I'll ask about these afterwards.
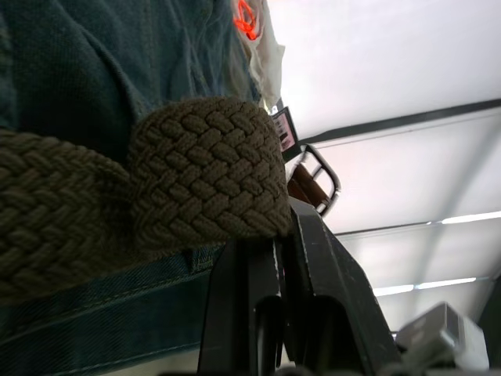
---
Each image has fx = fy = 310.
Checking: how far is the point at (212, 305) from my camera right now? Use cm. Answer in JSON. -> {"answer_cm": 6.1}
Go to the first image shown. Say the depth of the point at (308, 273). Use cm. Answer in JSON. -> {"answer_cm": 6.3}
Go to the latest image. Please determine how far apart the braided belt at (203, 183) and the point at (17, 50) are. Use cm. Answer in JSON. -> {"answer_cm": 8.6}
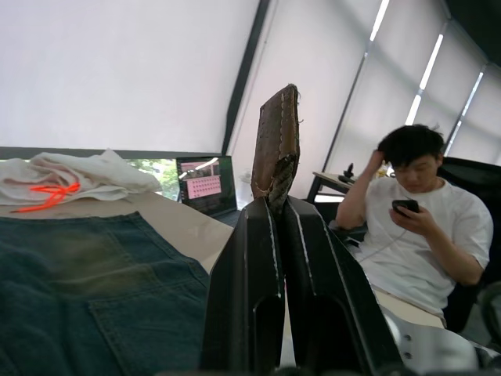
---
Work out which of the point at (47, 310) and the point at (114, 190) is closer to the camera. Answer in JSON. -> {"answer": "point at (47, 310)"}
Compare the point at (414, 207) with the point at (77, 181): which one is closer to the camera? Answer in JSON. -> {"answer": "point at (77, 181)"}
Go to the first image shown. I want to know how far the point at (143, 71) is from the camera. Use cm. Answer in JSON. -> {"answer_cm": 17.6}
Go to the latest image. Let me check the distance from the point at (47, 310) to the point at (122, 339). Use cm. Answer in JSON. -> {"answer_cm": 7.7}
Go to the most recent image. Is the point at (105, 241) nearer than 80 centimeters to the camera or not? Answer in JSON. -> {"answer": true}
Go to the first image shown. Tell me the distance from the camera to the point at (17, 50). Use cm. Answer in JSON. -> {"answer_cm": 9.8}
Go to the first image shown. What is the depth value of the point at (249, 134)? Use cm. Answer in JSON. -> {"answer_cm": 7.1}
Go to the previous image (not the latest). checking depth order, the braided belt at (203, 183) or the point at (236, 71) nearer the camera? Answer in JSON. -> {"answer": "braided belt at (203, 183)"}
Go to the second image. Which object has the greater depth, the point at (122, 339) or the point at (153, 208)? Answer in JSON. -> {"answer": "point at (153, 208)"}
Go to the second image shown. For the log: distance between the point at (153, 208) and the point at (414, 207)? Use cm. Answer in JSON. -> {"answer_cm": 70.9}
